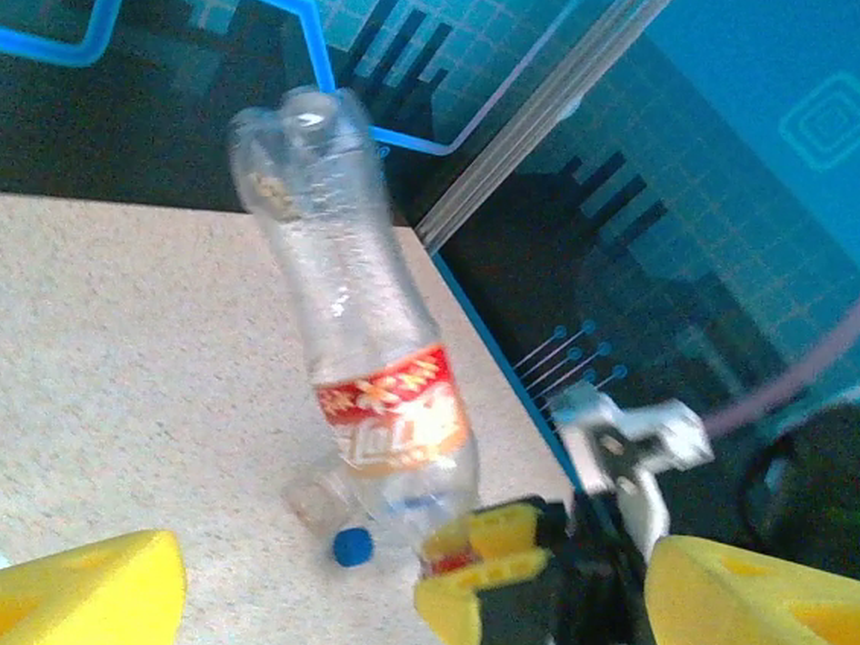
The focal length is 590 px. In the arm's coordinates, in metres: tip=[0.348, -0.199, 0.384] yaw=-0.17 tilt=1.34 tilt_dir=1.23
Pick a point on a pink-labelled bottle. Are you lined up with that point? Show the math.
Pink-labelled bottle: pixel (305, 158)
Going straight down, the gripper lands: below the image
Error right in the image ≈ -0.025 m
Error up in the image ≈ 0.175 m
Image right, in the arm's axes = (cos(yaw), sin(yaw)) = (cos(-0.17), sin(-0.17)) = (0.986, -0.169)
Image up, in the arm's axes = (-sin(yaw), cos(yaw)) = (0.169, 0.986)
Move = error right × image right + error up × image up = -0.025 × (0.986, -0.169) + 0.175 × (0.169, 0.986) = (0.005, 0.177) m
New position = tip + move = (0.348, -0.199) + (0.005, 0.177) = (0.353, -0.022) m
Length of the move = √(0.005² + 0.177²) = 0.177 m
Lined up (within 0.02 m)? 0.177 ≥ 0.02, so no
